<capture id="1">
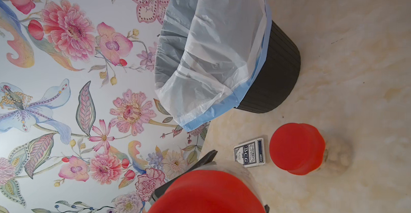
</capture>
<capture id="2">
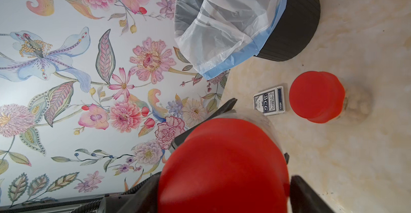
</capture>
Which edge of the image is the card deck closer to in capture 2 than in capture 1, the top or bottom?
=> top
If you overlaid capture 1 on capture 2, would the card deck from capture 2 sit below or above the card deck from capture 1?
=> above
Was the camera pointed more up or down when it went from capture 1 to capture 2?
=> down
